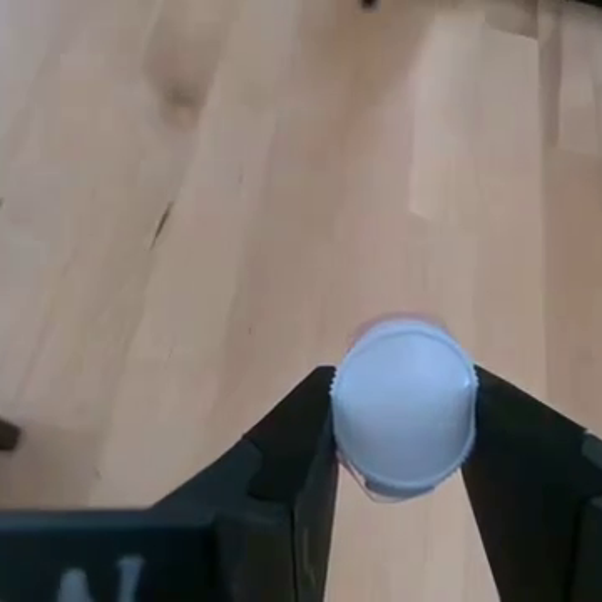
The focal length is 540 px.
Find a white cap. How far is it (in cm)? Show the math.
Pixel: (405, 385)
Endpoints: (403, 318), (403, 497)
Apparent span = 497 − 318 = 179 px
Real span ≈ 3.0 cm
Distance from the camera = focal length × real span / apparent span = 540 × 3.0 / 179 = 9.1 cm
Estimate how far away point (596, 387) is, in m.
0.331
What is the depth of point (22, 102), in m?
0.329
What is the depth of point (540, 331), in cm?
33.8
